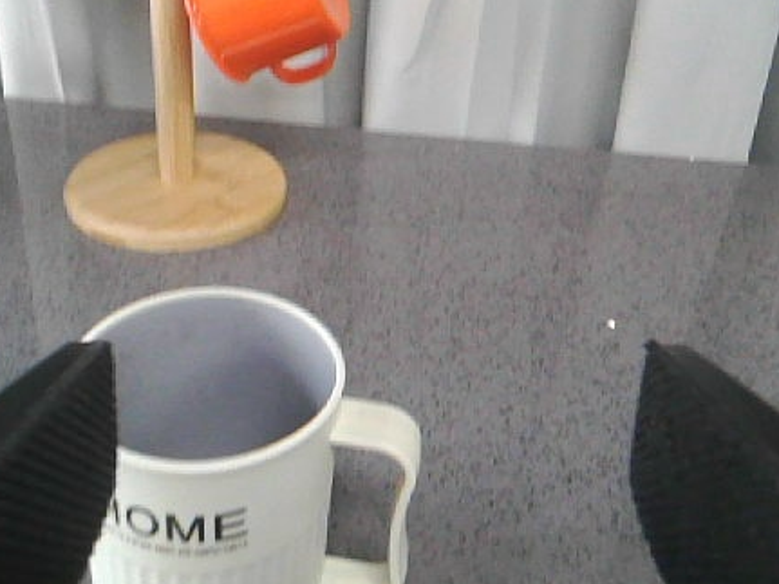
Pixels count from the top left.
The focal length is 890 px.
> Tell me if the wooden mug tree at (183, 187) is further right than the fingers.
Nope.
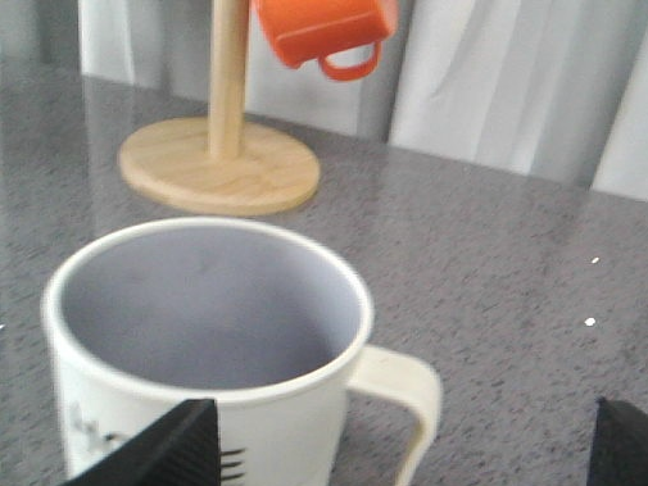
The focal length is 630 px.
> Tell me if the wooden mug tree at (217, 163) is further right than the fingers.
Nope.
